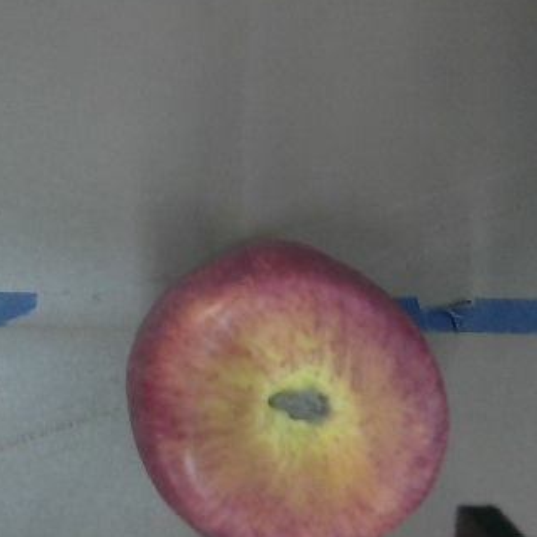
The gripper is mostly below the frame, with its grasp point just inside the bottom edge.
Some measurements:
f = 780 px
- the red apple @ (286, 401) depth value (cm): 17
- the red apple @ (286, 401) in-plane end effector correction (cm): right 2; up 2
